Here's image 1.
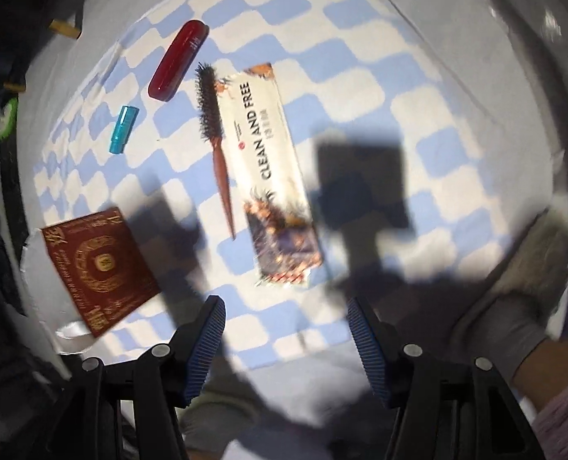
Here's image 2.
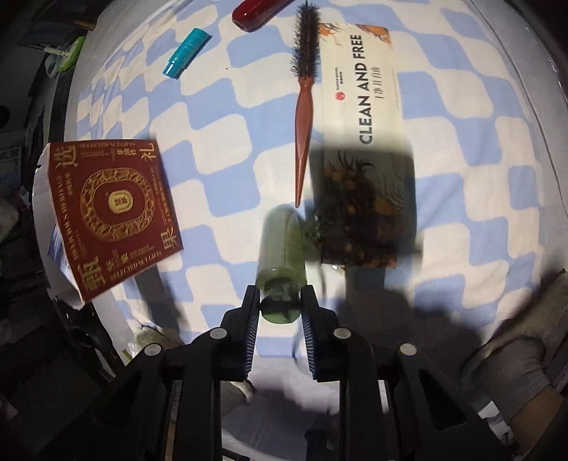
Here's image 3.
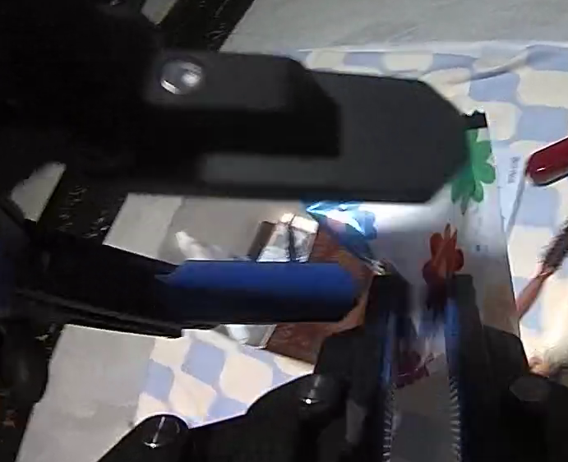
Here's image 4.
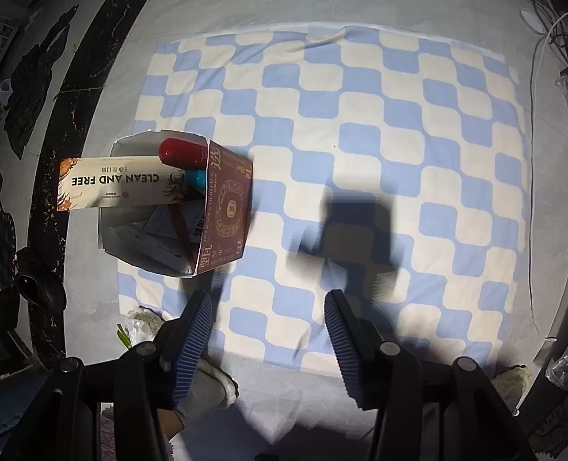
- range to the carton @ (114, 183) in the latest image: 11.4 inches
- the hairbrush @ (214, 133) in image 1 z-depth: 11.9 inches
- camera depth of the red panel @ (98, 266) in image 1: 11.0 inches
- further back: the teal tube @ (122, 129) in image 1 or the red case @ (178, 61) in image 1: The teal tube
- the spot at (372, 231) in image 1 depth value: 11.5 inches
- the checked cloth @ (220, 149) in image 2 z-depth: 8.4 inches
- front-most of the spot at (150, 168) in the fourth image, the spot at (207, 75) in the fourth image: The spot at (150, 168) in the fourth image
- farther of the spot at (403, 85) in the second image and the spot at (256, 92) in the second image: The spot at (256, 92) in the second image
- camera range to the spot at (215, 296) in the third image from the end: 10.7 inches
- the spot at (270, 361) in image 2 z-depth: 10.6 inches
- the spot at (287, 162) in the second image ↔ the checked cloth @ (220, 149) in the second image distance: 3.0 inches
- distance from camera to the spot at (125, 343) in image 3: 28.1 inches
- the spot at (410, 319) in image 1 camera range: 12.0 inches
